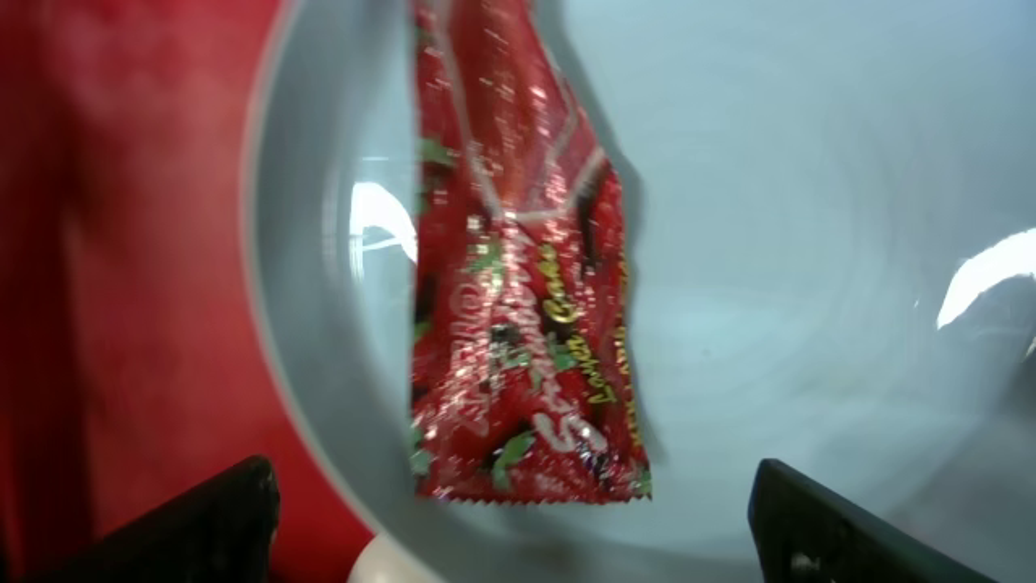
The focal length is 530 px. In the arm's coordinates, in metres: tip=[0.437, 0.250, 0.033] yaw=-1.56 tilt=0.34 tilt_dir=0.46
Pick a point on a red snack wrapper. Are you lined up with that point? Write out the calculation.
Red snack wrapper: pixel (526, 436)
Where the gripper would land: (529, 430)
Offset right in the image: about -0.001 m
Offset up in the image: about -0.002 m
Image right, in the arm's axes = (cos(yaw), sin(yaw)) = (cos(-1.56), sin(-1.56)) = (0.011, -1.000)
Image up, in the arm's axes = (-sin(yaw), cos(yaw)) = (1.000, 0.011)
Move = offset right * image right + offset up * image up = -0.001 * (0.011, -1.000) + (-0.002) * (1.000, 0.011) = (-0.002, 0.001) m
Goal = tip + move = (0.437, 0.250) + (-0.002, 0.001) = (0.435, 0.251) m
Distance to move = sqrt((-0.002)^2 + 0.001^2) = 0.002 m
Lined up (within 0.02 m)? 0.002 < 0.02, so yes
